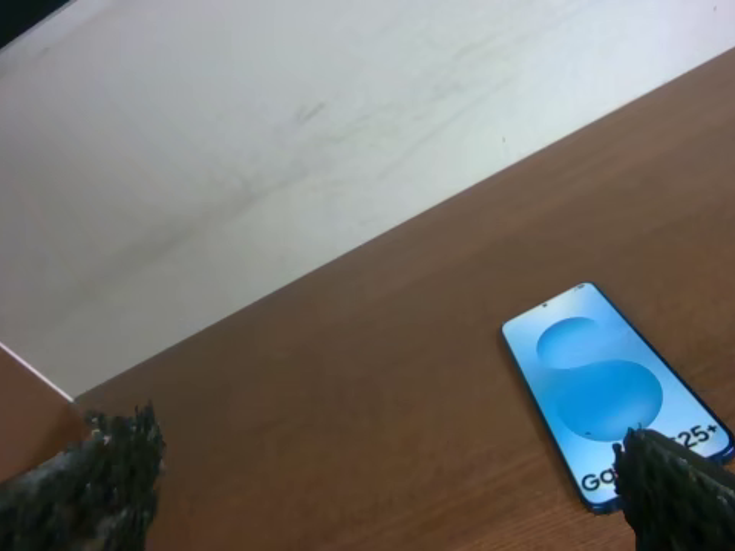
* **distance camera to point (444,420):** 13.0 in
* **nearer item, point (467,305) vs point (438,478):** point (438,478)
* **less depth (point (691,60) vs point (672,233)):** point (672,233)
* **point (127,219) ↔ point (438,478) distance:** 19.7 in
